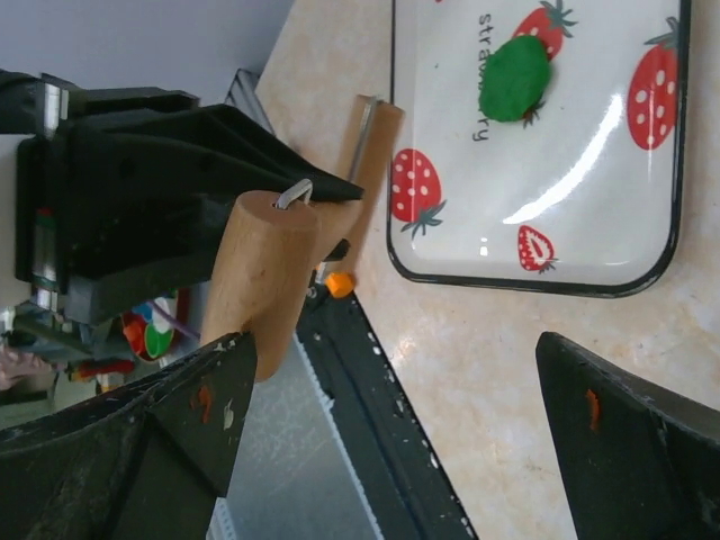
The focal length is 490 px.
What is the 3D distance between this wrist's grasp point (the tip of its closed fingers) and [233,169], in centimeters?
9.7

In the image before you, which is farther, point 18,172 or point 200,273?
point 200,273

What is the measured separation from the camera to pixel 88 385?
401.3cm

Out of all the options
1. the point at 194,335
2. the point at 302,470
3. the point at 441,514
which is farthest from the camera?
the point at 194,335

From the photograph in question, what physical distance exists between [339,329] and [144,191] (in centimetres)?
40.9

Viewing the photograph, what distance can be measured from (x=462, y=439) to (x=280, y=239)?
350mm

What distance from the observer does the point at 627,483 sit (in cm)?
8.4

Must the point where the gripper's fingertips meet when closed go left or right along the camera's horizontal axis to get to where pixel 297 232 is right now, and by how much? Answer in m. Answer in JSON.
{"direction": "left", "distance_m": 0.028}

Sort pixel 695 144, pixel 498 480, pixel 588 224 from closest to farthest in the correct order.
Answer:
pixel 695 144 < pixel 588 224 < pixel 498 480

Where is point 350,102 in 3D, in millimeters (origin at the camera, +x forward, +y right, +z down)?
(555, -10, -189)

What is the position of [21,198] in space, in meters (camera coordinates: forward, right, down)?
(0.162, -0.105, -0.022)

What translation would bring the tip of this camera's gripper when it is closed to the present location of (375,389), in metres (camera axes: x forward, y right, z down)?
(0.374, 0.007, 0.107)

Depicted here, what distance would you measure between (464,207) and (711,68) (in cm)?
20.6

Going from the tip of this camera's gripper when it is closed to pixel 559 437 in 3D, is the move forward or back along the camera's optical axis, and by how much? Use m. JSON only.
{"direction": "back", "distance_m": 0.027}

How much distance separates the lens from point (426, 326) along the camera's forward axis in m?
0.47

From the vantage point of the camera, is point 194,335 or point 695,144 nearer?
point 695,144

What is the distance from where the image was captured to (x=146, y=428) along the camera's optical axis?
9.0cm

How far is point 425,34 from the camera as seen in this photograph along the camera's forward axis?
464mm

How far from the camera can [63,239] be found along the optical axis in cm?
16.6

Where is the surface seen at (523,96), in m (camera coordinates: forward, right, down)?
(0.365, 0.126, -0.134)

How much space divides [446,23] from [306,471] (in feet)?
1.75

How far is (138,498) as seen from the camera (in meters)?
0.09

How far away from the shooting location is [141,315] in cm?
96.6

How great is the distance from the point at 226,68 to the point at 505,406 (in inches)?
25.38

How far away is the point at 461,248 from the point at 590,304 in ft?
0.42

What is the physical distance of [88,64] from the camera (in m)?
0.68
